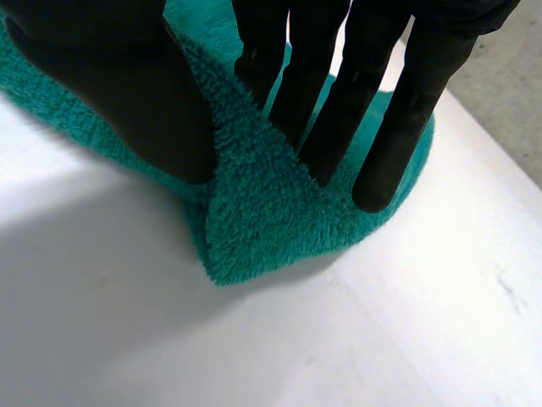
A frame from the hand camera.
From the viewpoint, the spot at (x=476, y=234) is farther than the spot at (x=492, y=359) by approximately 89 millimeters.
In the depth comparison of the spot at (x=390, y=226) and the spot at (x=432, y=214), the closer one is the spot at (x=390, y=226).
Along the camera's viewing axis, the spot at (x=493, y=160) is 483 millimeters out.
